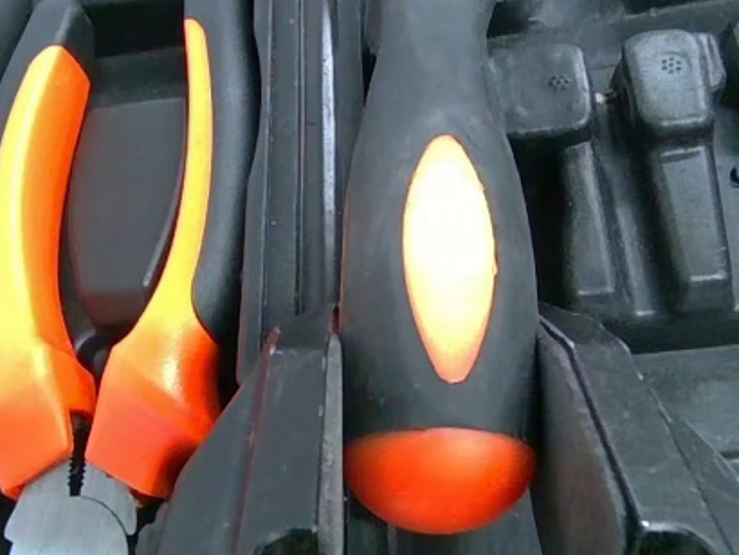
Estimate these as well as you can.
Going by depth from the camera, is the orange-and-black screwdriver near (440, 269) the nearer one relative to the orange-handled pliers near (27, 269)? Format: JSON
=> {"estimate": true}
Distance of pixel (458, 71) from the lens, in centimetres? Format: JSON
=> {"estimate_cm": 9.7}
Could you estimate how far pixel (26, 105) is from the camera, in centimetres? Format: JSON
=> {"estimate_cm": 13.5}
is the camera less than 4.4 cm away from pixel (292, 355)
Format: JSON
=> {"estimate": false}
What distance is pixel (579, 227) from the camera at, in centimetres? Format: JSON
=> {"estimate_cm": 11.1}
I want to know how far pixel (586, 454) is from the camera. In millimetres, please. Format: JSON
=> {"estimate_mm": 67}
